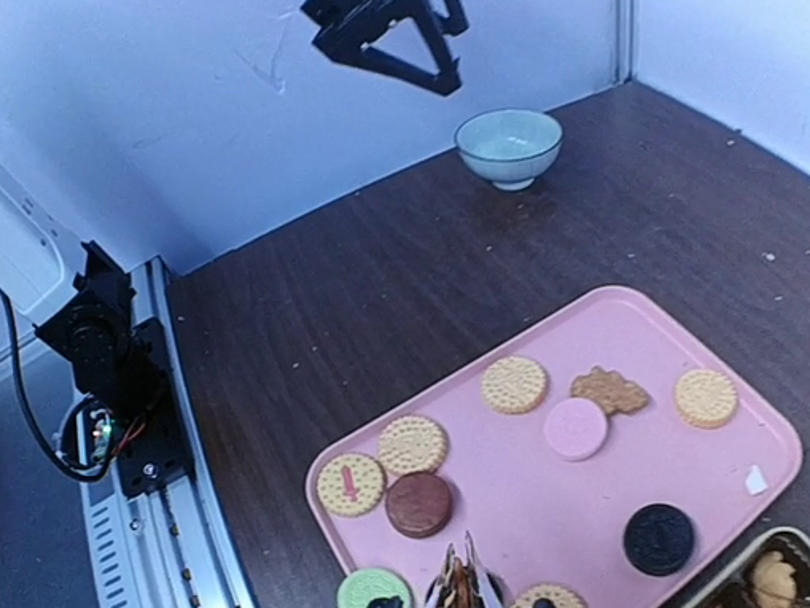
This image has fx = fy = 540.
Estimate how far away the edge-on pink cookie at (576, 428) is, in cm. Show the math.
Actual span ≈ 4.4 cm
Endpoints: (554, 451), (599, 406)
Span in the image = √((599 − 554)² + (451 − 406)²) = 64 px
Depth = focal length × actual span ÷ span in the image = 540 × 4.4 ÷ 64 = 37.1 cm
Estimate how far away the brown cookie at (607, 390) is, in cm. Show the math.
Actual span ≈ 5.2 cm
Endpoints: (579, 376), (642, 408)
Span in the image = √((642 − 579)² + (408 − 376)²) = 71 px
Depth = focal length × actual span ÷ span in the image = 540 × 5.2 ÷ 71 = 39.5 cm
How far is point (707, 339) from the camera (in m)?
0.408
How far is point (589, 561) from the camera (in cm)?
30.9
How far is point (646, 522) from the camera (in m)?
0.310
